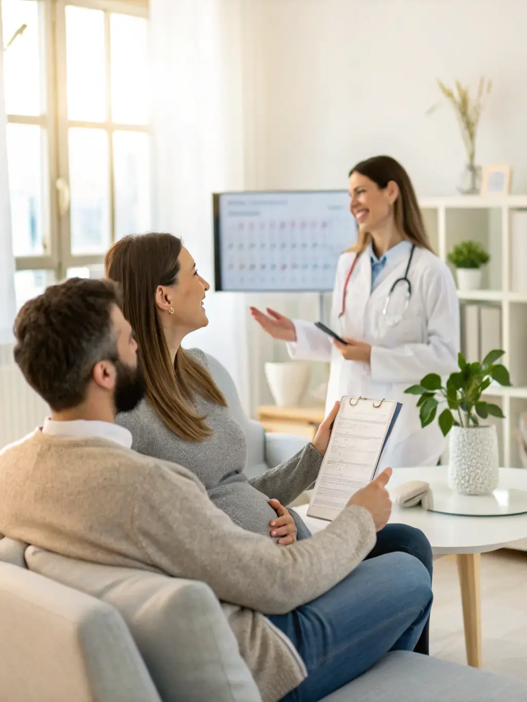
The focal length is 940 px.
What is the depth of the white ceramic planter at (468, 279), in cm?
377.3
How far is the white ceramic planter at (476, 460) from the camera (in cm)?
241.6
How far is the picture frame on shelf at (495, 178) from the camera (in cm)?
368.8
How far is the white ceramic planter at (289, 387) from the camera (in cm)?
429.3
